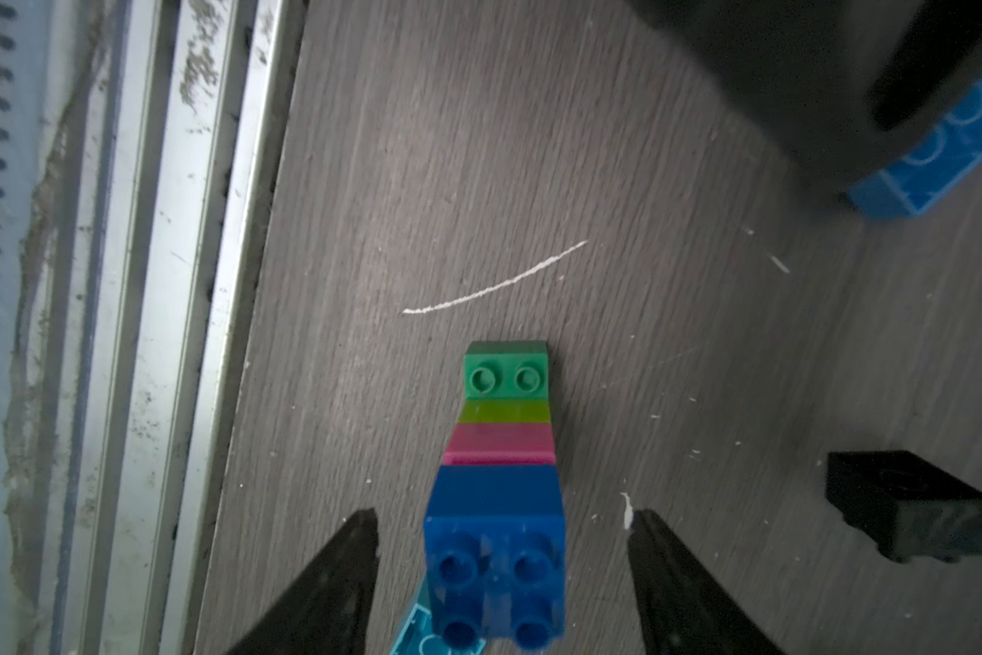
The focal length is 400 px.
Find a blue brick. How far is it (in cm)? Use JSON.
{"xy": [494, 514], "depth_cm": 9.0}
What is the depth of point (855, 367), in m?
0.16
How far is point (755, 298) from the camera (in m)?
0.16
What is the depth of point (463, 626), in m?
0.09
